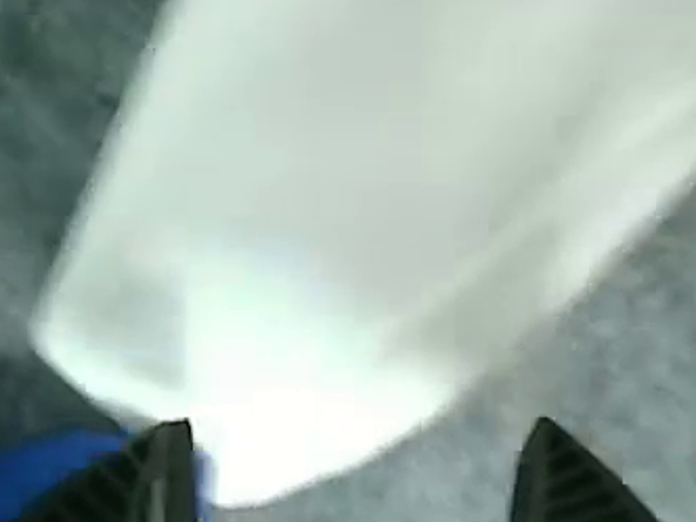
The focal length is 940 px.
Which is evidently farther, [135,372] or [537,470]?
[135,372]

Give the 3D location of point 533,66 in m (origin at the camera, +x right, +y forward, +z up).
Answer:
(0.024, 0.129, 0.026)

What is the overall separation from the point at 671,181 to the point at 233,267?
0.204 feet

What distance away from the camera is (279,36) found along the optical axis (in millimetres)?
125

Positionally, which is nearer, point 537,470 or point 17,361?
point 537,470

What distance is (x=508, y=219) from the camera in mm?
136

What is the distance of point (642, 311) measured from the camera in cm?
14.5

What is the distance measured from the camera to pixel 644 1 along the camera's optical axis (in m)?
0.127

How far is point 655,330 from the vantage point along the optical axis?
0.146 meters

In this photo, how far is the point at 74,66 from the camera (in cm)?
12.4

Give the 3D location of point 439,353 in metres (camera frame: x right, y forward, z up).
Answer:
(0.013, 0.141, -0.014)

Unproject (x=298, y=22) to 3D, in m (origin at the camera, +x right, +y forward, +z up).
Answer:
(-0.006, 0.124, 0.031)

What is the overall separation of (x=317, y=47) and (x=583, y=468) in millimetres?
62

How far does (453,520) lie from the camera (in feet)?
0.508

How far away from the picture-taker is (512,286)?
14.0 centimetres

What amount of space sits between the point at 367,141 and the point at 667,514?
79 mm

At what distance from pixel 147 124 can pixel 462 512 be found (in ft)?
0.261

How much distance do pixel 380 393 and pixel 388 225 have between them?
1.02 inches

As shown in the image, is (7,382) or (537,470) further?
(7,382)

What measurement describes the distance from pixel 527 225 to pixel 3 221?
7.4cm

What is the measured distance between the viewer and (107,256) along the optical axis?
13.3 cm
